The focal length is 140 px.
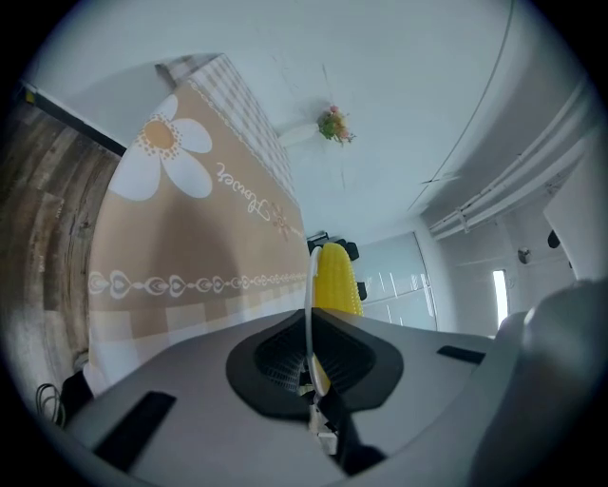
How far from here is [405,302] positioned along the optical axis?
2.23 meters

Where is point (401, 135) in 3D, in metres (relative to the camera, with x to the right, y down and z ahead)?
(0.617, -0.693, 0.719)

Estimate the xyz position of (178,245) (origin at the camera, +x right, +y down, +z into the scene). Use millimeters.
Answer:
(-126, 5, 112)

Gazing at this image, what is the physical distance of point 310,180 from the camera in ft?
3.46

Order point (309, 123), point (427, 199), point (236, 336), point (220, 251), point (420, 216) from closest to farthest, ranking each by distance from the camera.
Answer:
point (236, 336) → point (220, 251) → point (309, 123) → point (427, 199) → point (420, 216)

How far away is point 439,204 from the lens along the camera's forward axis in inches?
83.52

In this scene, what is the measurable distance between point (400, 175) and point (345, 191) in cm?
56.6

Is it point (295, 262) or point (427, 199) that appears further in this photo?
point (427, 199)

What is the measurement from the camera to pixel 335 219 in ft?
6.20

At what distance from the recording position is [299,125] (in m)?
0.61

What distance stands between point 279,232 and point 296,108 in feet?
1.99

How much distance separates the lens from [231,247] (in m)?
0.19

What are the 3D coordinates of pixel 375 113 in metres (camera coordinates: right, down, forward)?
(0.365, -0.682, 0.576)

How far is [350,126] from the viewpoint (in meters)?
0.65

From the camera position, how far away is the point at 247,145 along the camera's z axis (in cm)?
30.5

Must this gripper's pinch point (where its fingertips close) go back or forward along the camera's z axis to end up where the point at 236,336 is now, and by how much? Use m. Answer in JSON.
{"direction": "back", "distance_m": 0.043}

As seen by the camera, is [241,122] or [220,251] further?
[241,122]

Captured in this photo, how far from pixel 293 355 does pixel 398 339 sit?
6.9 centimetres

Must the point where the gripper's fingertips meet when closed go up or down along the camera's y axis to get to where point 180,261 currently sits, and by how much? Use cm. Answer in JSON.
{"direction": "up", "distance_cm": 3.4}

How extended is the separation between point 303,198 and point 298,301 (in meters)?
1.06

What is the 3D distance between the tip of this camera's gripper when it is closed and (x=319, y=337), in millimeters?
24

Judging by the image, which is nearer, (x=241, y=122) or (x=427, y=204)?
(x=241, y=122)

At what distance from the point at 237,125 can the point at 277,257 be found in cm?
33.9

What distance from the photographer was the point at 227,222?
19.4cm

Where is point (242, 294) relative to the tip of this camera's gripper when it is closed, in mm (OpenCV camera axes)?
(-98, 21, 73)

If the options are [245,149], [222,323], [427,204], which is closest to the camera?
[222,323]

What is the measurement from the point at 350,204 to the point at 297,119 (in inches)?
45.17
